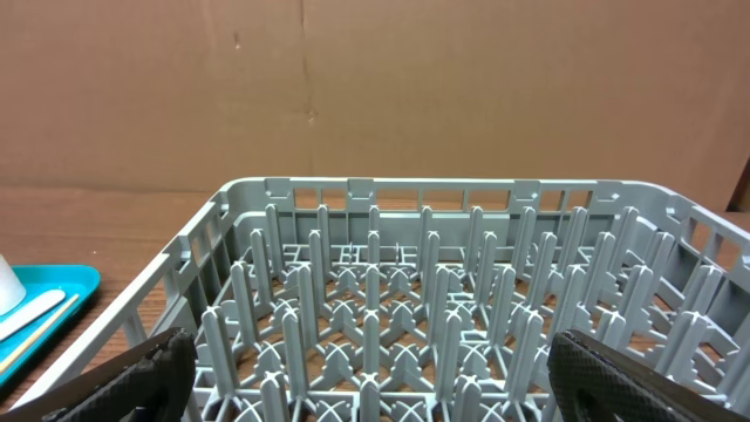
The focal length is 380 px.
How far must you still advance to be level with the grey plastic rack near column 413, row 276?
A: 16 centimeters
B: 97 centimeters
C: 29 centimeters
D: 53 centimeters
C
How far left or right of the fingertips is the grey plastic rack?
A: left by 4 centimeters
B: right by 4 centimeters
B
The gripper must shift which way to line up with the thin wooden stick, left or right?
A: left
B: right
A
How far should the end effector advance along its axis to be level with the thin wooden stick?
A: 21 centimeters
B: 31 centimeters
A
